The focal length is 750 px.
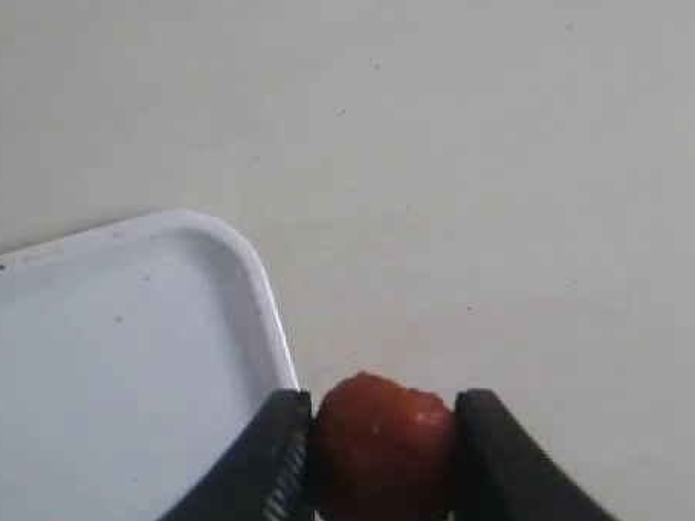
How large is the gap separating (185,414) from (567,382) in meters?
0.140

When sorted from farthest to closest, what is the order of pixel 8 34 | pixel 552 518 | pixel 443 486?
pixel 8 34
pixel 443 486
pixel 552 518

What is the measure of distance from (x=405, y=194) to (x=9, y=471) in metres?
0.169

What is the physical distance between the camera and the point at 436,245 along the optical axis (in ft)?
0.903

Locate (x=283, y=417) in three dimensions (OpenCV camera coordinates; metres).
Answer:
(-0.009, 0.022, 0.105)

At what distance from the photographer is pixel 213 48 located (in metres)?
0.270

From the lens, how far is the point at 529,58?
0.273m

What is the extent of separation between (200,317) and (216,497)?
0.625 ft

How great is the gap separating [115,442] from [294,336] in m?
0.072

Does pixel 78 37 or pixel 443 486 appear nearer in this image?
pixel 443 486

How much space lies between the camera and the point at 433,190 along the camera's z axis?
274 millimetres

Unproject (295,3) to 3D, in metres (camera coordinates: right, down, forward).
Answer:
(-0.019, -0.092, 0.270)

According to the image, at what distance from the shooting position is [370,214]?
0.274m

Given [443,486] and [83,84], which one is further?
[83,84]

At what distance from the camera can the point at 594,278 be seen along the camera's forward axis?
0.911ft

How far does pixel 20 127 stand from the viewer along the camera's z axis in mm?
269

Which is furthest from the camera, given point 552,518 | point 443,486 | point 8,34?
point 8,34

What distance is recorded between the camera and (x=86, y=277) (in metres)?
0.270

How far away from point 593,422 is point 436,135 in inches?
4.79

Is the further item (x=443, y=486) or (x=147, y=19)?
(x=147, y=19)

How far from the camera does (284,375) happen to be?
0.267 m

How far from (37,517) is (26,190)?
11.4 cm

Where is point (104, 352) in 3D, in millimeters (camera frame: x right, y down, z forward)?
(-85, 32, 272)
